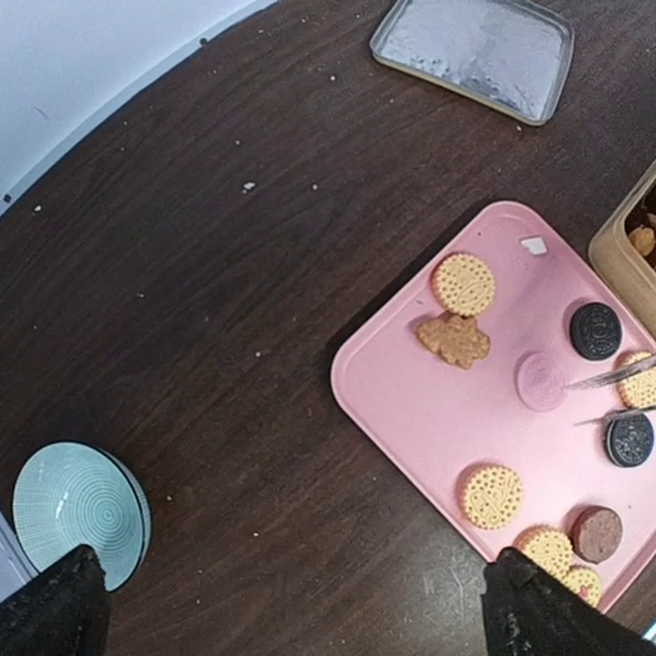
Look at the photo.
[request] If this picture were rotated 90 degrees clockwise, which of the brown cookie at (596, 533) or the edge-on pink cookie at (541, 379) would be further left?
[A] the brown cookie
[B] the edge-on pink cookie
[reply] [A] the brown cookie
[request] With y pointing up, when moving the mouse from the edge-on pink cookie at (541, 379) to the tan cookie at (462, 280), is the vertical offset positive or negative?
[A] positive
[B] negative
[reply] [A] positive
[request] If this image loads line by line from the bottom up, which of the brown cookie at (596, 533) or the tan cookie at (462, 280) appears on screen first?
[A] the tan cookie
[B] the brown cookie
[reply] [B] the brown cookie
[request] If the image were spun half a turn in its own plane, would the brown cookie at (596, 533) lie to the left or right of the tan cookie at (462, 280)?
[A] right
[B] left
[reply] [B] left
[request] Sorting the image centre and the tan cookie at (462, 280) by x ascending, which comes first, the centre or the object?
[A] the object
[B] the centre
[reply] [B] the centre
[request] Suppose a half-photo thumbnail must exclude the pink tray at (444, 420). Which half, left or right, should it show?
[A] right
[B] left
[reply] [B] left
